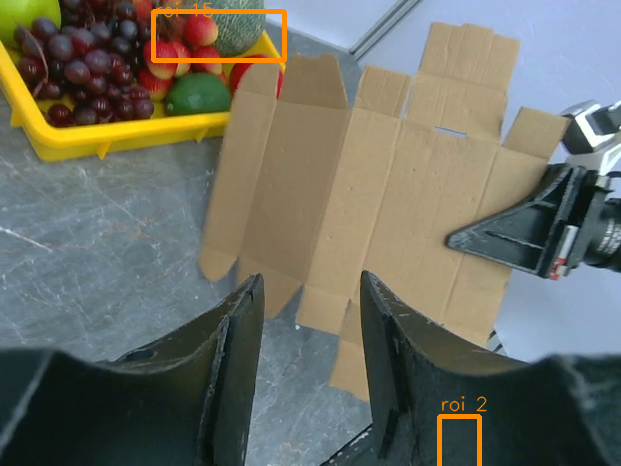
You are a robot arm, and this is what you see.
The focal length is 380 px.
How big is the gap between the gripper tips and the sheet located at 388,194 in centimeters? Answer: 22.2 centimeters.
